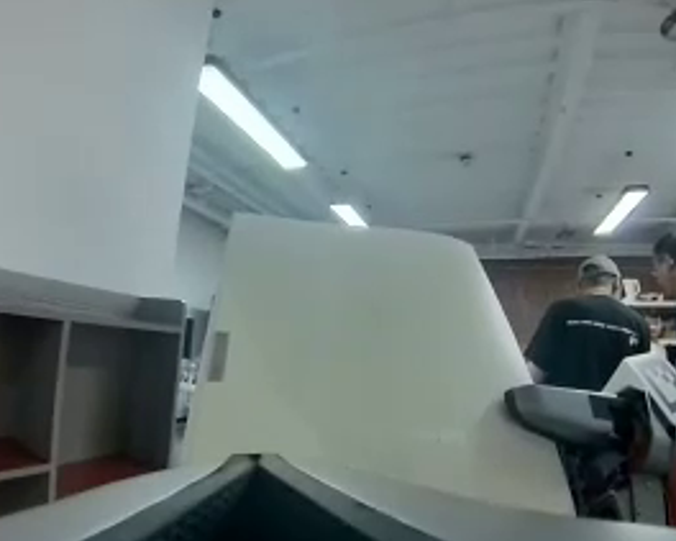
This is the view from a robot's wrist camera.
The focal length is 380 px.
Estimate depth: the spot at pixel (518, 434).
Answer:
~10.0 in
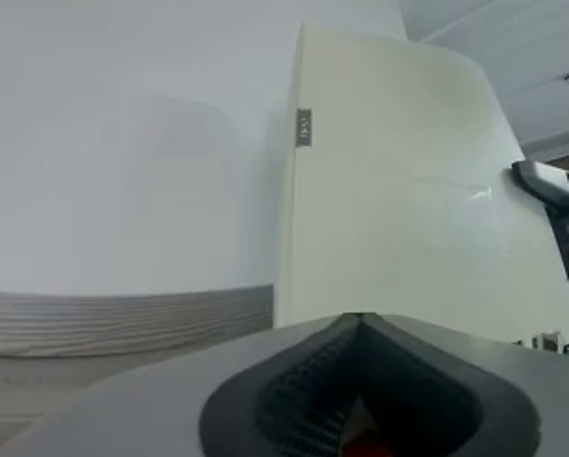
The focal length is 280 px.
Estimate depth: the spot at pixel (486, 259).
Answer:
~6.8 in
